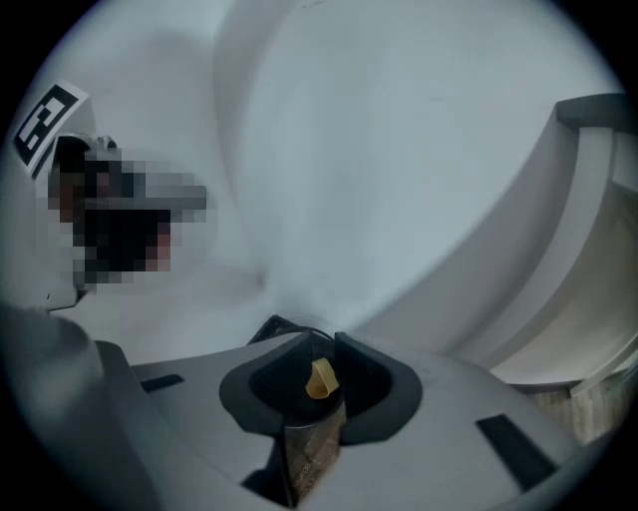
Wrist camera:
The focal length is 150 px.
Depth check: which is nearer the camera, the surface at (x=377, y=130) or the surface at (x=344, y=350)? Tell me briefly.
=> Closer: the surface at (x=344, y=350)
camera to the surface at (x=361, y=287) distance pls
Answer in a sentence.
=> It's 28.6 centimeters away.
How far back from the lens is the surface at (x=308, y=283)? Answer in a sentence.
=> The camera is 36.4 centimeters from the surface at (x=308, y=283).
The surface at (x=243, y=137) — depth? Tell me briefly.
=> Maybe 23.3 centimeters.
how far apart the surface at (x=344, y=350) and the surface at (x=361, y=287)
Answer in a sentence.
=> It comes to 21.7 centimeters.
